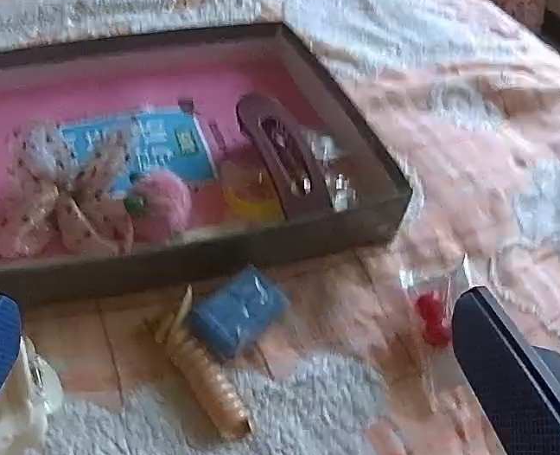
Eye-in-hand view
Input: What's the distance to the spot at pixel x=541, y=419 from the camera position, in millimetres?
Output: 77mm
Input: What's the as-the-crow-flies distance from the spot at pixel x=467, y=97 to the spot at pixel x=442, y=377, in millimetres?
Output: 277mm
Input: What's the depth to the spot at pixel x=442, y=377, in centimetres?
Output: 27.6cm
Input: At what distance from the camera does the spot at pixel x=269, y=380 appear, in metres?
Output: 0.267m
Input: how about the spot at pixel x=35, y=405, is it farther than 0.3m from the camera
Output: no
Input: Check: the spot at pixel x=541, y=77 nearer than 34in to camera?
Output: yes
